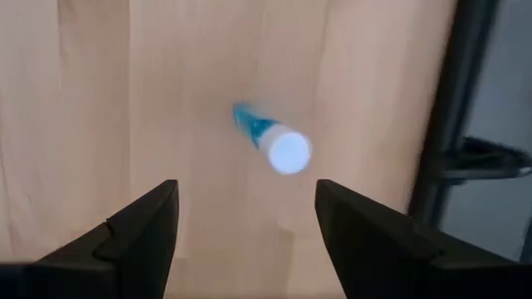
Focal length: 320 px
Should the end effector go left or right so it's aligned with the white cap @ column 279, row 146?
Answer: For the white cap @ column 279, row 146, it's right.
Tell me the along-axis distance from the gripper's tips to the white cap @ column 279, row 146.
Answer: 2.2 in in the pointing direction.
